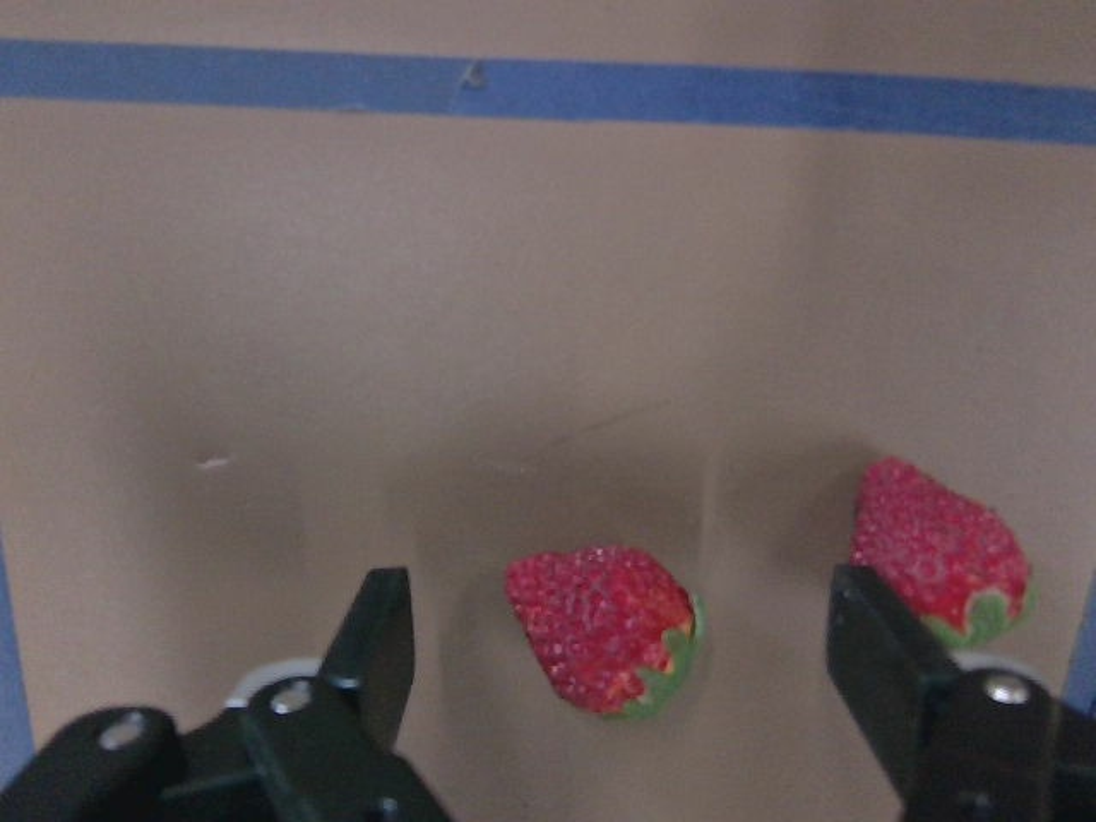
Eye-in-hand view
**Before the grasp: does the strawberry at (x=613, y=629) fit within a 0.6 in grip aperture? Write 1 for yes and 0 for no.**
0

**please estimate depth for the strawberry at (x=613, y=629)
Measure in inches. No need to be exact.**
about 6 in

